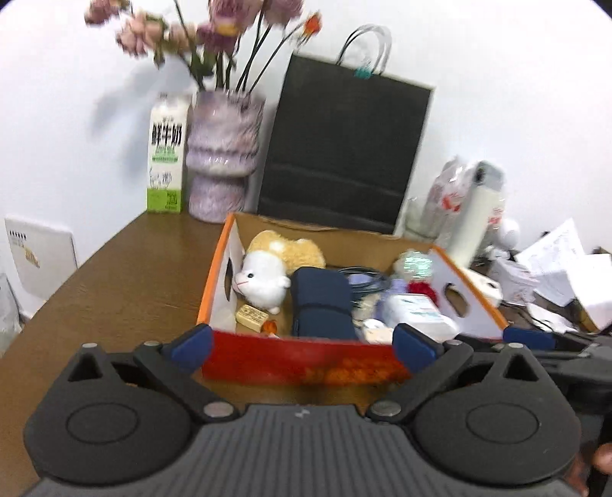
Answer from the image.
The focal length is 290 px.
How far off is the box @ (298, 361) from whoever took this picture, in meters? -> approximately 0.219 m
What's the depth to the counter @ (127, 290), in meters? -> approximately 0.310 m
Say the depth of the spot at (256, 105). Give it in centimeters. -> approximately 43.3 cm
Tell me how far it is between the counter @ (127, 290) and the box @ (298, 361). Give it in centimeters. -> approximately 24.0 cm
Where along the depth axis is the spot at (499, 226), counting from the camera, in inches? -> approximately 23.0 in
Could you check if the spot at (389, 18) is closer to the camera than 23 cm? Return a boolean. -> false
